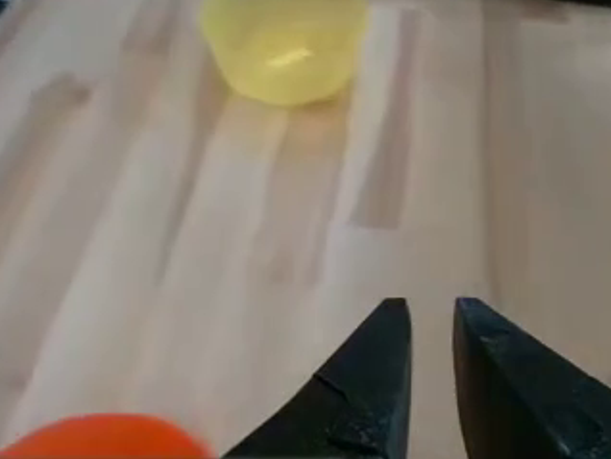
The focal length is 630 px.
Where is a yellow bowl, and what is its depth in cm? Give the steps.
Location: (283, 14)
Edge pixels: (204, 35), (362, 35)
Span in the image = 362 - 204 = 158 px
Real span ~ 10.8 cm
Depth = focal length * real span / span in the image = 630 * 10.8 / 158 = 43.1 cm
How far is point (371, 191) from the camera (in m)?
0.40
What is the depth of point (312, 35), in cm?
46.1
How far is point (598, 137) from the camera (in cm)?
45.8
